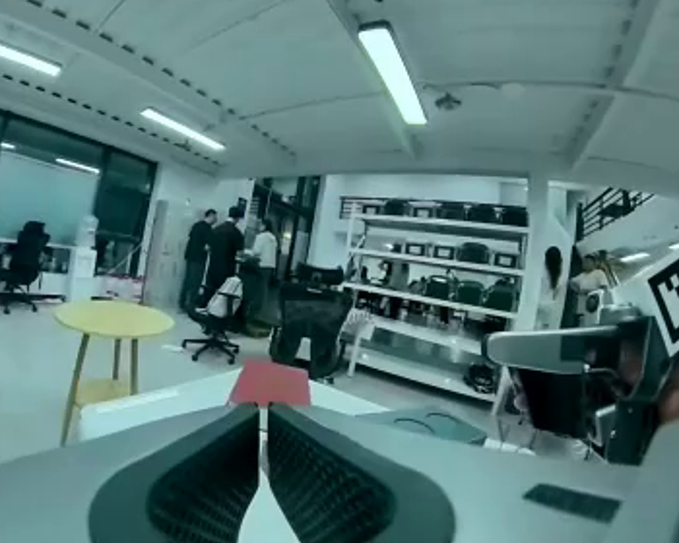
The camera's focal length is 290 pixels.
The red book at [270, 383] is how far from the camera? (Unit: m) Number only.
0.66
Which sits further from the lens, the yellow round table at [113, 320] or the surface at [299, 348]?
surface at [299, 348]
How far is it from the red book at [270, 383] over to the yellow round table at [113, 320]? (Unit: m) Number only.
0.98
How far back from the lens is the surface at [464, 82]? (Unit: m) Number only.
2.28
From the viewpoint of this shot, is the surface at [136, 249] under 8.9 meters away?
yes
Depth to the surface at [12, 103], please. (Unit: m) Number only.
1.91
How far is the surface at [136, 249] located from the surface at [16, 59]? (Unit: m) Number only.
3.41
